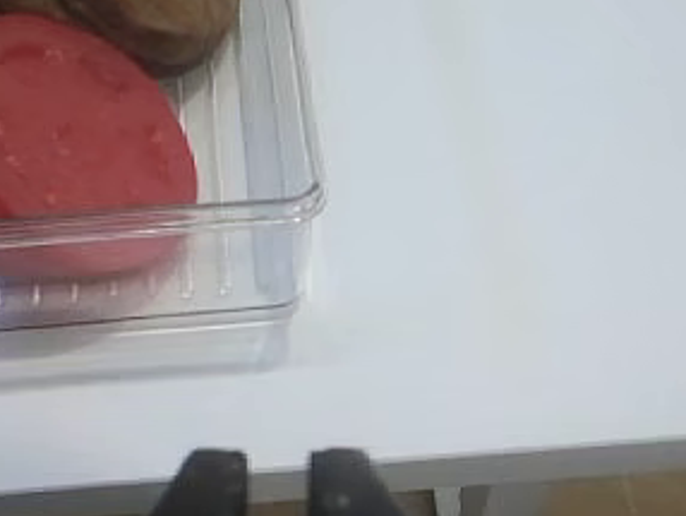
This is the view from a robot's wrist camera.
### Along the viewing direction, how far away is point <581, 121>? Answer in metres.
0.390 metres

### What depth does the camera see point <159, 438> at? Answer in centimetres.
30.7 centimetres

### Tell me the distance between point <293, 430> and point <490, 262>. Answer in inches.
3.3 inches

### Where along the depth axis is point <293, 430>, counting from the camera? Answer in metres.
0.310 metres

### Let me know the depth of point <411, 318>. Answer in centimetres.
33.7 centimetres

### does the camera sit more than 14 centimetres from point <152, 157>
yes

